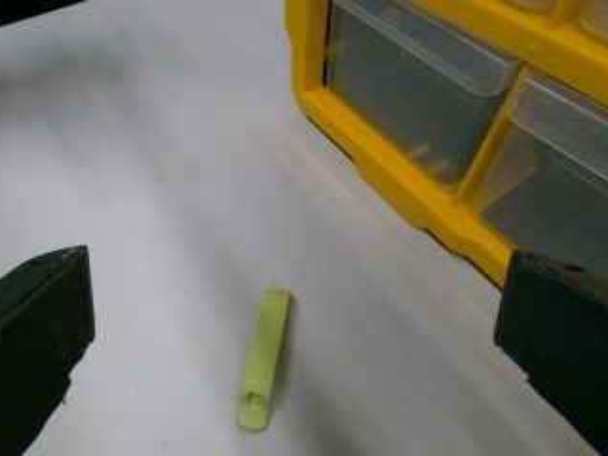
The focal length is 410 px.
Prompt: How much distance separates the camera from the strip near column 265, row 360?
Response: 189 millimetres.

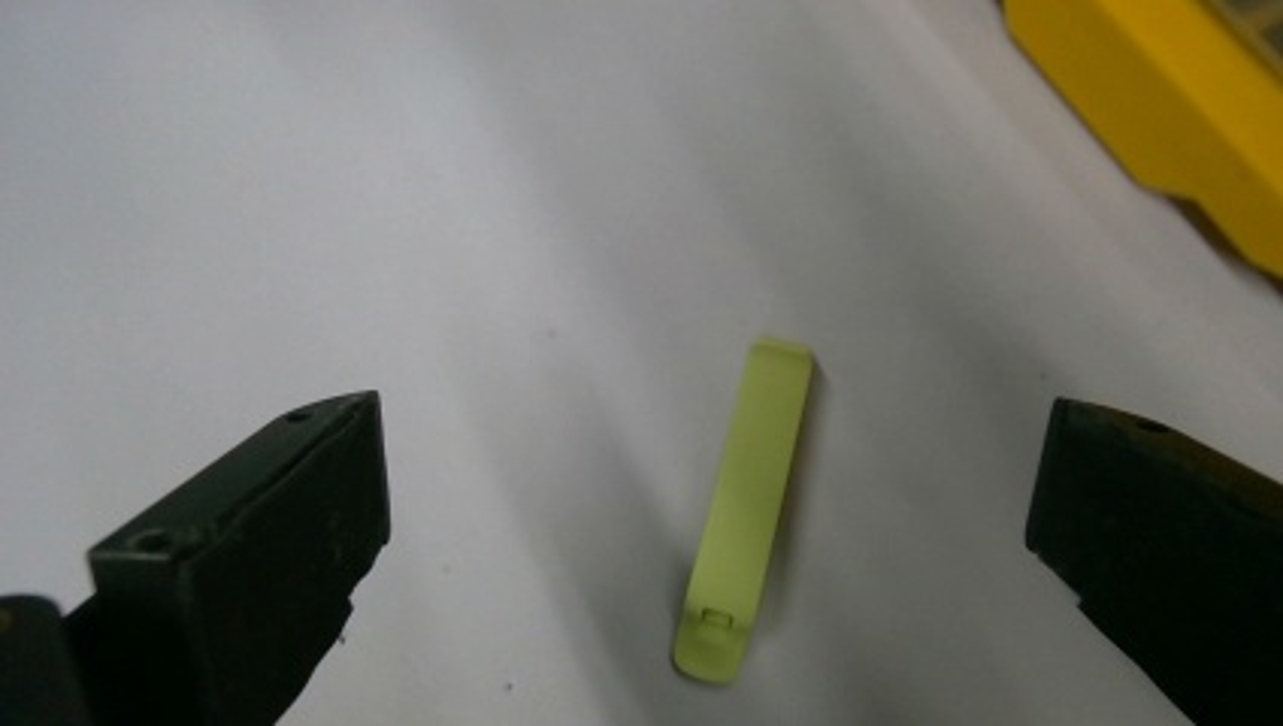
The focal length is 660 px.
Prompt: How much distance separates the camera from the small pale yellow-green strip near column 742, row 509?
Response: 124 millimetres.

